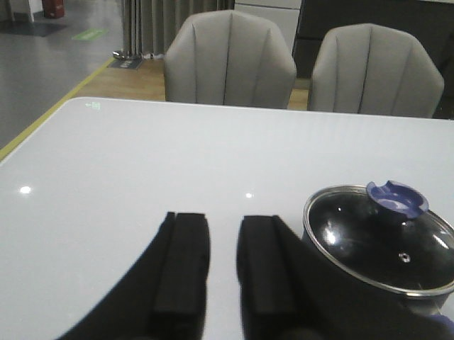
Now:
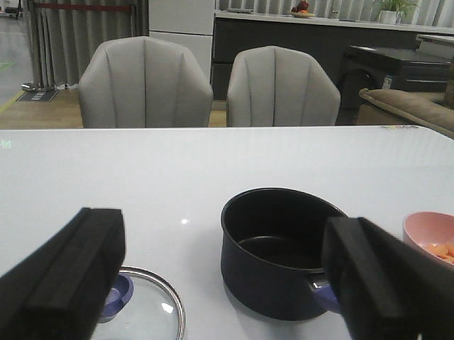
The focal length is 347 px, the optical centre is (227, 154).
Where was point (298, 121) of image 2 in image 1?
[388, 109]
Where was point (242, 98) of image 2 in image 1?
[327, 79]
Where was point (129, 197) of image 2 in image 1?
[206, 176]
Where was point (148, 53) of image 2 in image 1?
[234, 28]
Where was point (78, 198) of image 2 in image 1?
[159, 172]
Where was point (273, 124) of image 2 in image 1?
[359, 109]
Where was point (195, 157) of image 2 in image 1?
[274, 141]
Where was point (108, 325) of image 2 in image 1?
hidden
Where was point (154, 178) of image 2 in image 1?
[232, 159]
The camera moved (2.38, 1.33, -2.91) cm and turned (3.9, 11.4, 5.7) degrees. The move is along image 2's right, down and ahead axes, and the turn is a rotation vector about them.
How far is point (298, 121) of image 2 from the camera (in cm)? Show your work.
Match in image 1: (388, 109)
Lens distortion: small
Corrected for the turn = (388, 109) rotated by (-3.9, -11.4, -5.7) degrees = (306, 124)
Disparity in x = 306 - 298 = 8 px, too small to triangulate
Depth ≈ 145.5 cm
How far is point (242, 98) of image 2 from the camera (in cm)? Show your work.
Match in image 1: (327, 79)
Lens distortion: small
Corrected for the turn = (327, 79) rotated by (-3.9, -11.4, -5.7) degrees = (248, 100)
Disparity in x = 248 - 242 = 6 px, too small to triangulate
Depth ≈ 133.2 cm
